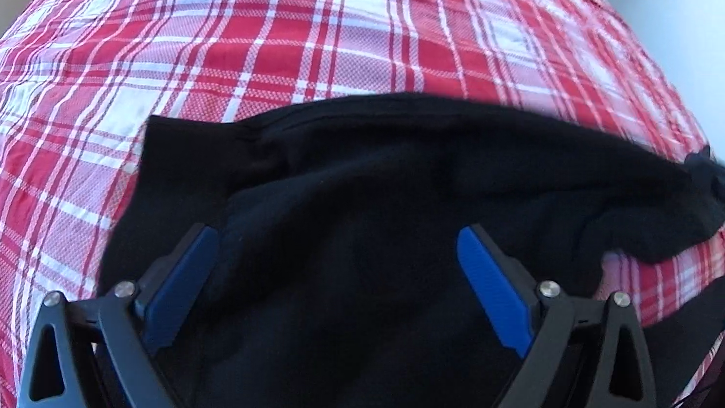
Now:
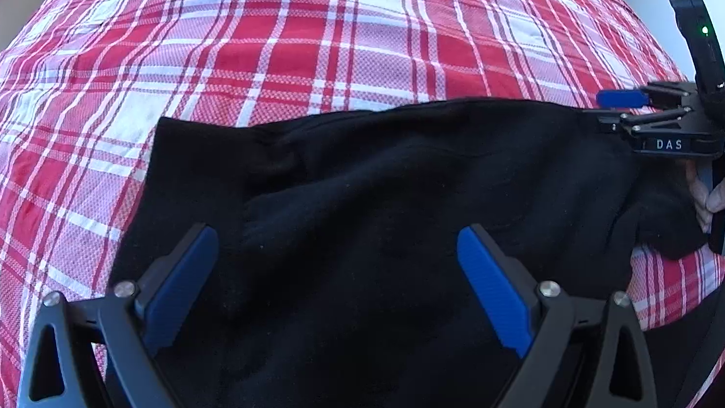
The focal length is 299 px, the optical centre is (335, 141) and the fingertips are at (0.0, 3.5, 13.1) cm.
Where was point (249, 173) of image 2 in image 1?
[233, 169]
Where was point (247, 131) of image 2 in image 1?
[232, 128]
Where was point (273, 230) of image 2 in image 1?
[255, 224]
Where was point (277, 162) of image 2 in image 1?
[259, 158]
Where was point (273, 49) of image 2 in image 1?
[259, 50]
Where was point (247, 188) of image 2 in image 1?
[231, 184]
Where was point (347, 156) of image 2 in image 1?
[325, 154]
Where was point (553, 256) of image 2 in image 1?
[530, 255]
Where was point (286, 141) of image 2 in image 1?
[268, 138]
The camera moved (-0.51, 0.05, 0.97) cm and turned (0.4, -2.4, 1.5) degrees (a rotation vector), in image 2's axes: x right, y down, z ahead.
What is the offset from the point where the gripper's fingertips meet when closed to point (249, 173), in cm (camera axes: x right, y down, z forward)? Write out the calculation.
In image 1: (233, 169)
Lens distortion: small
Without the rotation = (233, 169) rotated by (-0.4, 2.4, -1.5) degrees = (248, 173)
Shift in x = 248 − 249 = -1 px, too small to triangulate
Estimated depth ≈ 13.8 cm
Right of the camera = (x − centre x) × depth ÷ focal length = (249 − 335) × 13.8 ÷ 299 = -4.0 cm
Down from the camera = (y − centre y) × depth ÷ focal length = (173 − 141) × 13.8 ÷ 299 = 1.5 cm
From the fingertips = (right, down, depth) − fingertips = (-4.0, 1.5, 13.8) − (0.0, 3.5, 13.1) = (-4.0, -2.0, 0.7) cm
Between the fingers? maybe
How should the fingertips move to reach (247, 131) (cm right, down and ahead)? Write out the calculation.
In image 1: (232, 128)
Lens distortion: small
Without the rotation = (232, 128) rotated by (-0.4, 2.4, -1.5) degrees = (246, 133)
Shift in y = 133 − 131 = 2 px, too small to triangulate
Estimated depth ≈ 15.5 cm
Right of the camera ≈ -4.7 cm
Down from the camera ≈ -0.6 cm
From the fingertips = (right, down, depth) − fingertips = (-4.7, -0.6, 15.5) − (0.0, 3.5, 13.1) = (-4.7, -4.1, 2.4) cm
Between the fingers? no
